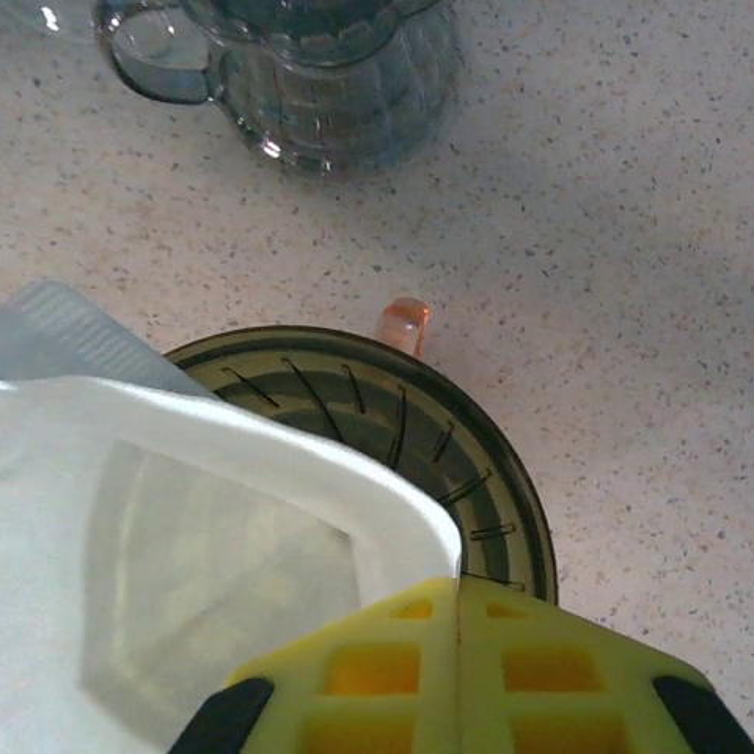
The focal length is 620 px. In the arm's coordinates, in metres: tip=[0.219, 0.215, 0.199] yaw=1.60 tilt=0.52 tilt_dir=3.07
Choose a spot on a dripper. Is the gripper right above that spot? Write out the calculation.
Dripper: pixel (465, 456)
Where the gripper would land: (449, 553)
Offset right in the image ≈ 0.004 m
Offset up in the image ≈ 0.022 m
Image right, in the arm's axes = (cos(yaw), sin(yaw)) = (cos(1.60), sin(1.60)) = (-0.029, 1.000)
Image up, in the arm's axes = (-sin(yaw), cos(yaw)) = (-1.000, -0.029)
Move = offset right × image right + offset up × image up = 0.004 × (-0.029, 1.000) + 0.022 × (-1.000, -0.029) = (-0.022, 0.003) m
Goal = tip + move = (0.219, 0.215) + (-0.022, 0.003) = (0.197, 0.218) m
Length of the move = √((-0.022)² + 0.003²) = 0.022 m
Lined up (within 0.02 m)? 0.022 ≥ 0.02, so no
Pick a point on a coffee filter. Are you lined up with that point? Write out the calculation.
Coffee filter: pixel (183, 519)
Where the gripper would land: (449, 553)
Offset right in the image ≈ -0.051 m
Offset up in the image ≈ 0.011 m
Image right, in the arm's axes = (cos(yaw), sin(yaw)) = (cos(1.60), sin(1.60)) = (-0.029, 1.000)
Image up, in the arm's axes = (-sin(yaw), cos(yaw)) = (-1.000, -0.029)
Move = offset right × image right + offset up × image up = -0.051 × (-0.029, 1.000) + 0.011 × (-1.000, -0.029) = (-0.010, -0.051) m
Goal = tip + move = (0.219, 0.215) + (-0.010, -0.051) = (0.209, 0.164) m
Length of the move = √((-0.010)² + (-0.051)²) = 0.052 m
Lined up (within 0.02 m)? 0.052 ≥ 0.02, so no
